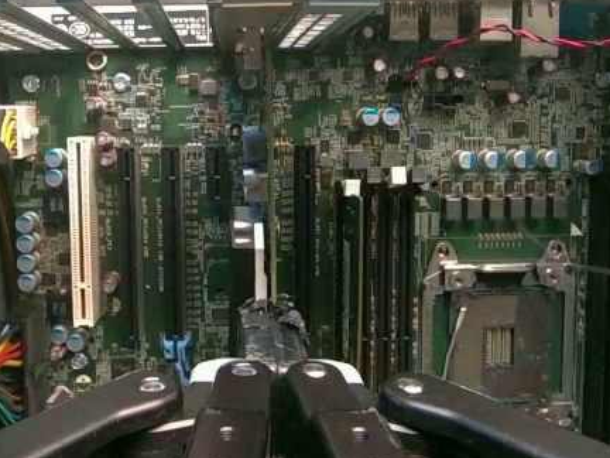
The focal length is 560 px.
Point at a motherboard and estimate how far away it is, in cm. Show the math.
Position in the image: (417, 197)
Edges: (19, 218), (590, 215)
Apparent span = sqrt((590 - 19)^2 + (218 - 215)^2) = 571 px
Physical span: about 27.1 cm
Depth = focal length * physical span / apparent span = 560 * 27.1 / 571 = 26.6 cm
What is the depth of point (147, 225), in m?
0.262
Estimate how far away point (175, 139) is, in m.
0.260
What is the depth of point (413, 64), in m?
0.260
